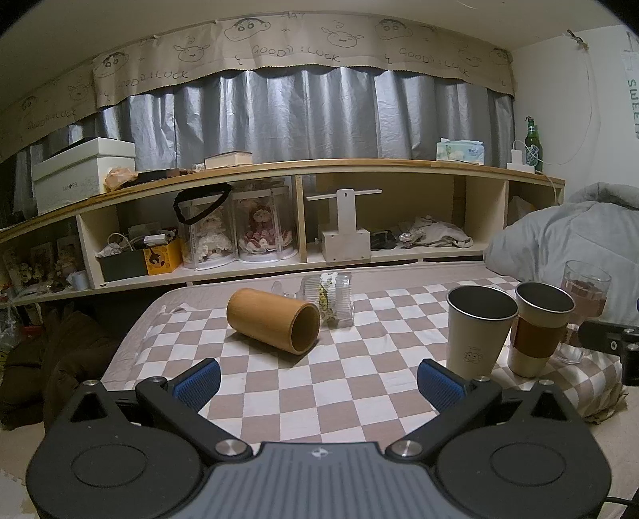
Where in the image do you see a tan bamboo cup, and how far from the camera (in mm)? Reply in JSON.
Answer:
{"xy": [273, 319], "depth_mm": 373}

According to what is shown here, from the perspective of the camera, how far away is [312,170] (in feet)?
2.424

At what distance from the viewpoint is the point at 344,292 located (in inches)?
17.28

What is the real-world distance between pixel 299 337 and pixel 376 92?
1009mm

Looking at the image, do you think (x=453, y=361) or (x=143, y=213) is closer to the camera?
(x=453, y=361)

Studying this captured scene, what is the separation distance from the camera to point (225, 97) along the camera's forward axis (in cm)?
86.1

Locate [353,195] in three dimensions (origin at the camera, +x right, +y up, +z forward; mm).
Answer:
(94, 255, 768)

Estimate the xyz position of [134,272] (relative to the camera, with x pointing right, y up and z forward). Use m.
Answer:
(-0.582, 0.058, 0.818)

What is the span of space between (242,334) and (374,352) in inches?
7.84

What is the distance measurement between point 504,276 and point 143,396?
0.687 metres

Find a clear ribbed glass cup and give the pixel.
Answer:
[329,294]

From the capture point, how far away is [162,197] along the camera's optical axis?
0.938 meters

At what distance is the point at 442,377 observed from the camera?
113 millimetres

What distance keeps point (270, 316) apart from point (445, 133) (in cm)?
112.5

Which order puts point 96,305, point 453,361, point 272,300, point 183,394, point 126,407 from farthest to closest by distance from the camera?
point 96,305
point 272,300
point 453,361
point 183,394
point 126,407

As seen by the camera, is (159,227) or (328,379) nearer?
(328,379)

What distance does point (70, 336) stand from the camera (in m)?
0.610

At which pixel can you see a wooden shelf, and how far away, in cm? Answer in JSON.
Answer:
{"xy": [319, 208], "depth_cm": 95.8}

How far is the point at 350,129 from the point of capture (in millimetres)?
977

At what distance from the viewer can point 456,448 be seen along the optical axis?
5.5cm

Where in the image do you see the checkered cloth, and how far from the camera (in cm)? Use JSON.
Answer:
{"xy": [359, 383], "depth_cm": 33.1}
